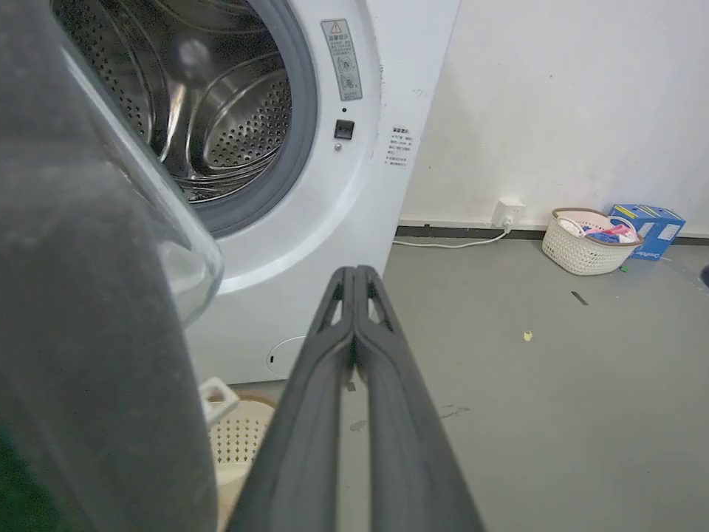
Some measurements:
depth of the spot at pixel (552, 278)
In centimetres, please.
116.2 cm.
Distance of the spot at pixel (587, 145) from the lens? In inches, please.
45.0 in.
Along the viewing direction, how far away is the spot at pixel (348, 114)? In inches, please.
16.4 in.
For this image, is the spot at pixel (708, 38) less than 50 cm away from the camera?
Nope.
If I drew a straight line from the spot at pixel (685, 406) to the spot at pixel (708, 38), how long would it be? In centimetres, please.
106.7 cm.
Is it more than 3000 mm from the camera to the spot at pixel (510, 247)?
Nope.
